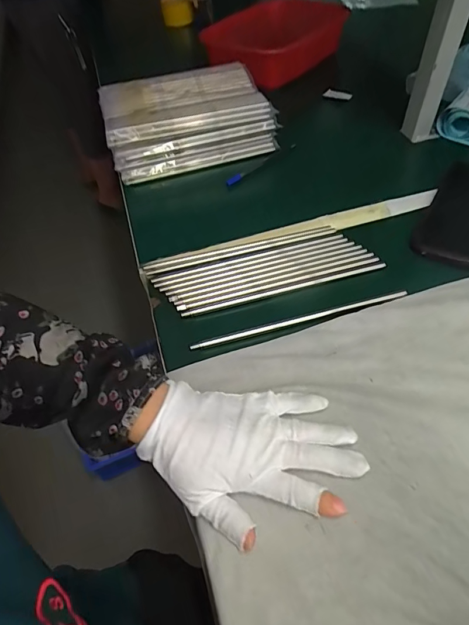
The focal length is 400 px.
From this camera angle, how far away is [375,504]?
29.4 cm

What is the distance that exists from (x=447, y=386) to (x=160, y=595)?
13.06 inches

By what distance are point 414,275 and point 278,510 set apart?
28.3cm

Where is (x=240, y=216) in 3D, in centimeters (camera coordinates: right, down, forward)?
(1.0, -16.5, 69.1)

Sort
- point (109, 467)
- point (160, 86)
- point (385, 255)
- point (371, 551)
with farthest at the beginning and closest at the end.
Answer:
point (109, 467)
point (160, 86)
point (385, 255)
point (371, 551)

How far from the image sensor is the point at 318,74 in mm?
1031

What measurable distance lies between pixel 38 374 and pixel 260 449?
0.567ft

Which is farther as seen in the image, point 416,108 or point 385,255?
point 416,108

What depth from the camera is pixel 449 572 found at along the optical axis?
0.866 ft

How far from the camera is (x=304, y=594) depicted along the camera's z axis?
0.261 meters

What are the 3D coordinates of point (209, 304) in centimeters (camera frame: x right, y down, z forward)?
(-2.7, -0.8, 42.5)

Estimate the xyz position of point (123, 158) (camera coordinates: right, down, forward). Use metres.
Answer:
(-0.158, -0.217, 0.566)

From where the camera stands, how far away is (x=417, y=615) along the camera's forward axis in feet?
0.820

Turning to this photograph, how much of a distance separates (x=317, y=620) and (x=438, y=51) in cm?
65.2

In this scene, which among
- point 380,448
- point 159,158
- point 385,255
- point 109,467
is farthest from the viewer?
point 109,467

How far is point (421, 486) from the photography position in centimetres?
30.0

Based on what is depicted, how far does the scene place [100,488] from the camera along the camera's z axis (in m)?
0.973

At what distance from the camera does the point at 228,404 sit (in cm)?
32.0

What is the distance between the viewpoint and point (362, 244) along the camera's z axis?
467 mm

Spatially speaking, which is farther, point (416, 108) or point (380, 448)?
point (416, 108)

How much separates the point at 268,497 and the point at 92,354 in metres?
0.167

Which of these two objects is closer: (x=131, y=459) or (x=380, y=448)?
(x=380, y=448)

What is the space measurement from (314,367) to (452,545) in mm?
165
